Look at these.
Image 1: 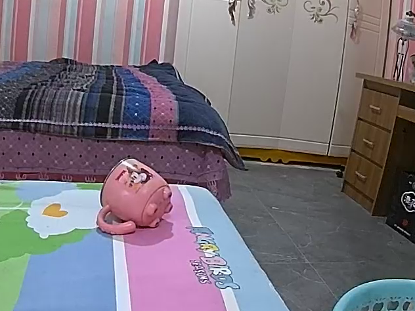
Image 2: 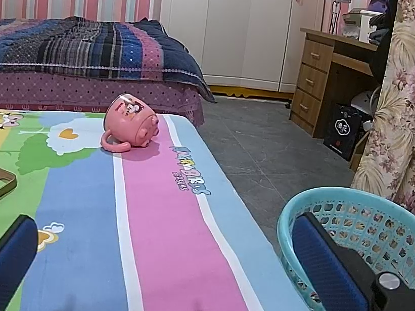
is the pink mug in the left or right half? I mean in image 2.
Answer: Left.
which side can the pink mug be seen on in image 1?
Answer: Left.
